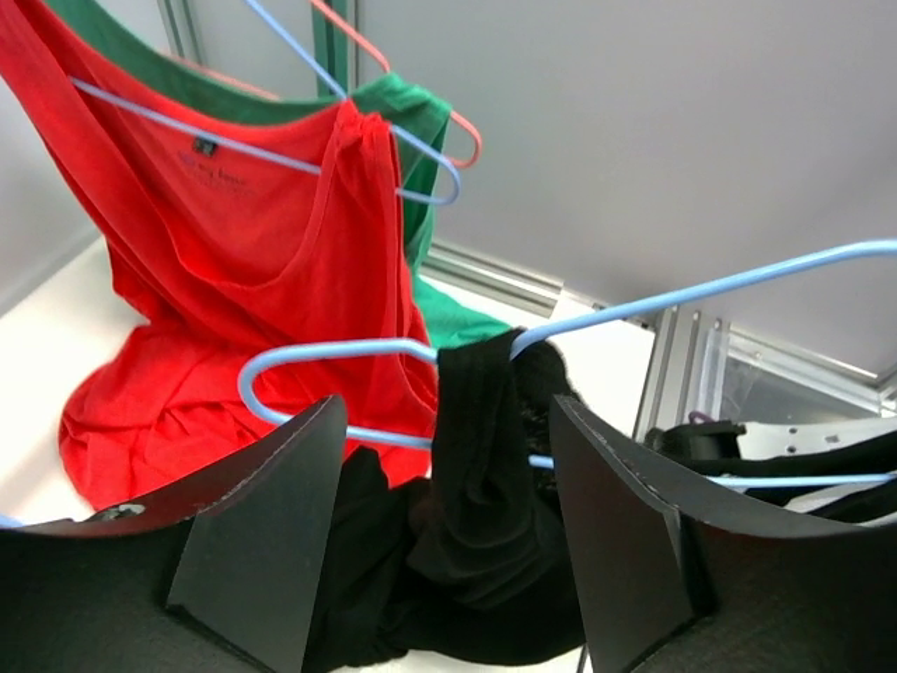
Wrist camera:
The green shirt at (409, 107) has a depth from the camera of 381 millimeters.
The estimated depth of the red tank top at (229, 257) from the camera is 477 millimeters.
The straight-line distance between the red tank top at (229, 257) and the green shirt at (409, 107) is 210 millimeters.
